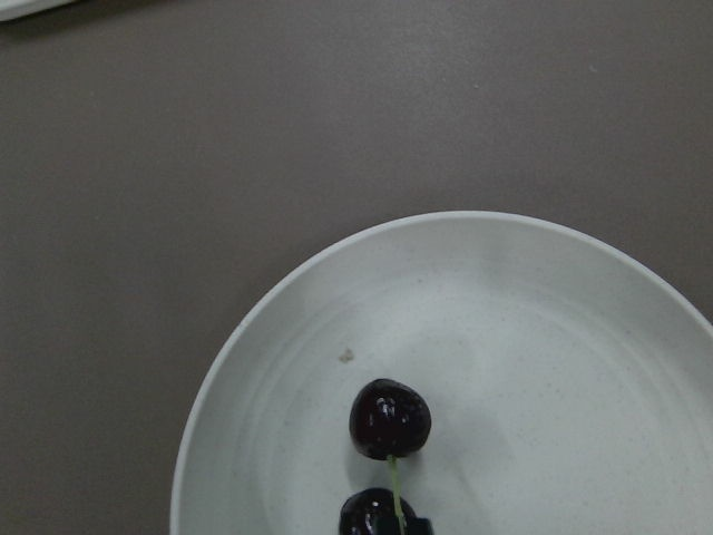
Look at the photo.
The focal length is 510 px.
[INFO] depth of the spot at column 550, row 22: 24cm
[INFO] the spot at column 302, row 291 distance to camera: 19cm
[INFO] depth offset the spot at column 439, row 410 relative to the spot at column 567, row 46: -4cm
